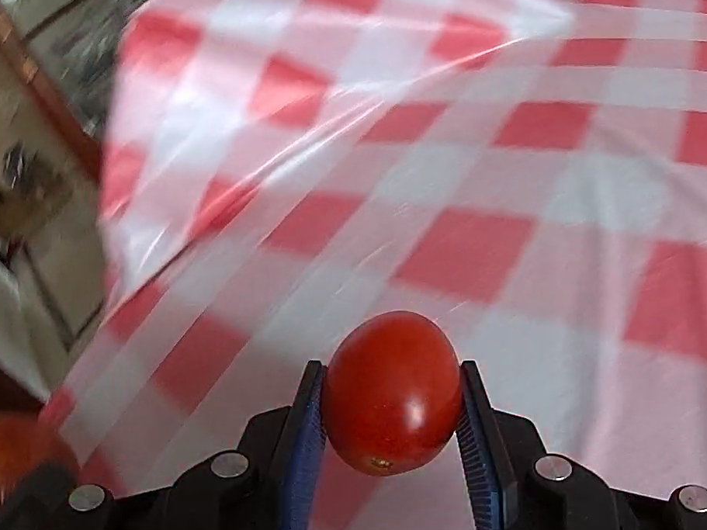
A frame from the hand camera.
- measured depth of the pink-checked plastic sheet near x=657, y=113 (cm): 24.4
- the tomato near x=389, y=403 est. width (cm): 3.1
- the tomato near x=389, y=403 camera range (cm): 9.7
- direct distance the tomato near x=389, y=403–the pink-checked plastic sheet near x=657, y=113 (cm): 24.7
